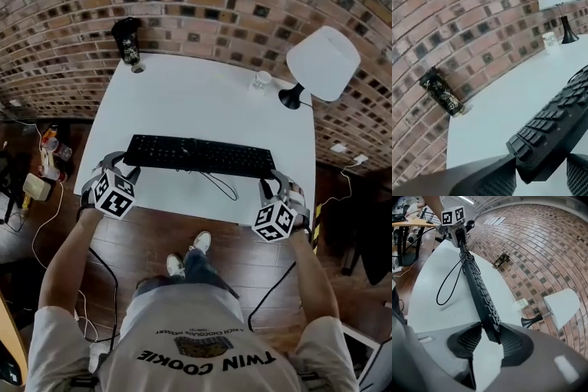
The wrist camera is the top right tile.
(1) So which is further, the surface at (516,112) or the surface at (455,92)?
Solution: the surface at (455,92)
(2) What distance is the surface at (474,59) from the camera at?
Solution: approx. 51.8 centimeters
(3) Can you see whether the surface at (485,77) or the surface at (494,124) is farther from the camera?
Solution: the surface at (485,77)
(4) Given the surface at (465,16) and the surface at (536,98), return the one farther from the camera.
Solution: the surface at (465,16)
